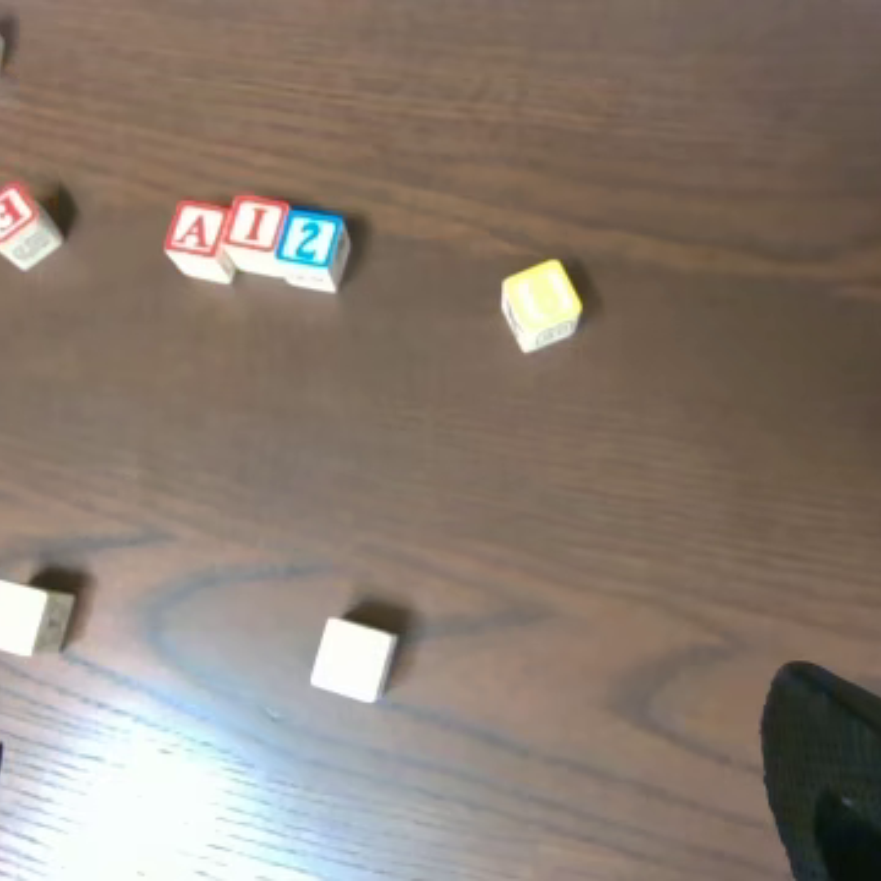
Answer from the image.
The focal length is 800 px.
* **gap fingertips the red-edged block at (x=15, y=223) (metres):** 0.421
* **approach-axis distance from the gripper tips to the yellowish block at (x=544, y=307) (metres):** 0.301
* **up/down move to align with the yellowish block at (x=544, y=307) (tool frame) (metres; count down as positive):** 0.030
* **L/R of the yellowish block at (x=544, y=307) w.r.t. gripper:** right
